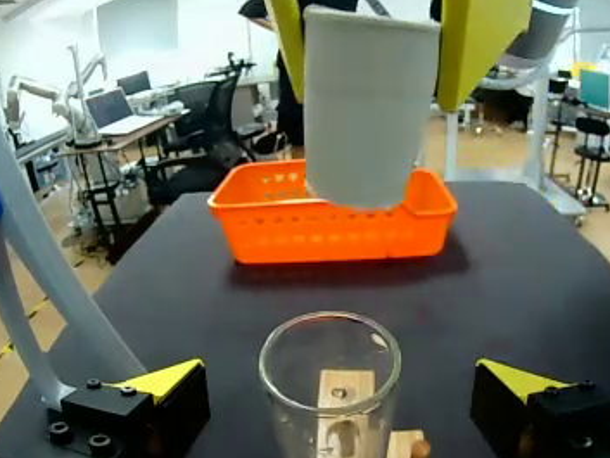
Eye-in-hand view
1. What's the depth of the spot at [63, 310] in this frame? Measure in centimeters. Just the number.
18.0
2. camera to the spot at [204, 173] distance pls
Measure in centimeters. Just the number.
170.4
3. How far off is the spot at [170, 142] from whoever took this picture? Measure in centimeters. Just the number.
287.8
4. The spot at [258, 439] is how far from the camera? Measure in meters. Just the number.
0.243
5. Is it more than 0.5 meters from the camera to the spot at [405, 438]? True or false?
false
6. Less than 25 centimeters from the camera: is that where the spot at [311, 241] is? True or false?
false
